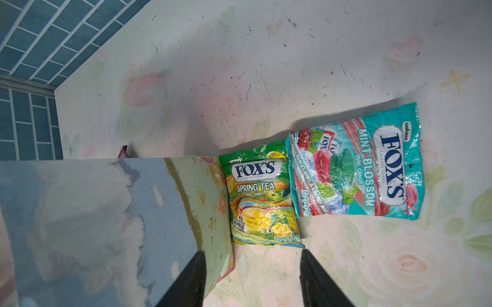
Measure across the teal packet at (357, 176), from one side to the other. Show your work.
Physical size ≈ 12.2 cm
Opposite edges: (351, 119), (362, 214)
Size in pixels = √((362 − 351)² + (214 − 119)²) = 96 px
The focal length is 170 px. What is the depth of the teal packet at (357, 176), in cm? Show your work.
Distance = focal length × physical size ÷ size in pixels = 170 × 12.2 ÷ 96 = 21.6 cm
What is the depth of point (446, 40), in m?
0.21
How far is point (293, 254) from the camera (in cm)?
29.4
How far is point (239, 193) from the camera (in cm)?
30.0
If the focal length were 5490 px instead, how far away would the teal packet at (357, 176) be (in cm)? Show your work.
Distance = focal length × physical size ÷ size in pixels = 5490 × 12.2 ÷ 96 = 697.7 cm
